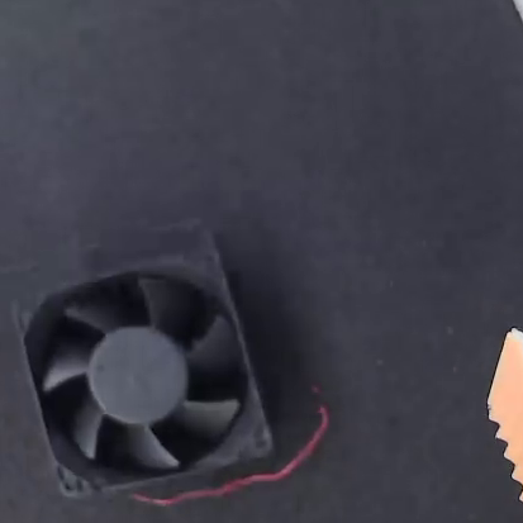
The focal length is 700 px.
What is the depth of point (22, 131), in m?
0.347
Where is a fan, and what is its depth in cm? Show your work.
Position in the image: (142, 383)
Endpoints: (46, 357), (244, 390)
Size in the image = √((244 - 46)² + (390 - 357)²) = 201 px
Real size ≈ 8.8 cm
Depth = focal length × real size / size in the image = 700 × 8.8 / 201 = 30.6 cm
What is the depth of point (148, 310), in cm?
29.8
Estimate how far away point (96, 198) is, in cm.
33.7
